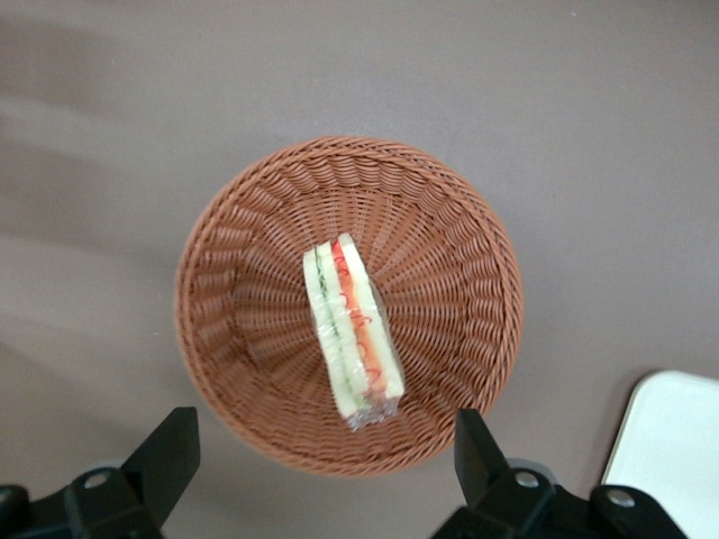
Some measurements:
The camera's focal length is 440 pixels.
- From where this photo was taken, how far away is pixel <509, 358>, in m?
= 0.366
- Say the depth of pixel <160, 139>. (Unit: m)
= 0.399
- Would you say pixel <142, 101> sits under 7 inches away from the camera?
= no
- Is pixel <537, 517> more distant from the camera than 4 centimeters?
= yes
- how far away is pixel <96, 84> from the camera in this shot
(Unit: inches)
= 15.5
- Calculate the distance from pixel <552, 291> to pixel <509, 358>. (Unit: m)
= 0.096
